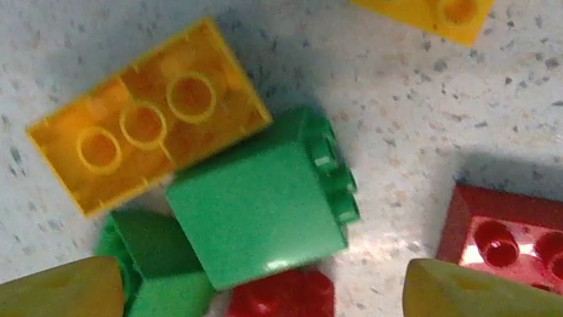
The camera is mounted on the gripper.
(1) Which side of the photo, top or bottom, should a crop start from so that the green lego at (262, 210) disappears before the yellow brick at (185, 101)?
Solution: bottom
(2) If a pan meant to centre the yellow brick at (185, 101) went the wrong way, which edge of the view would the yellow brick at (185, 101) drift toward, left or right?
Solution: left
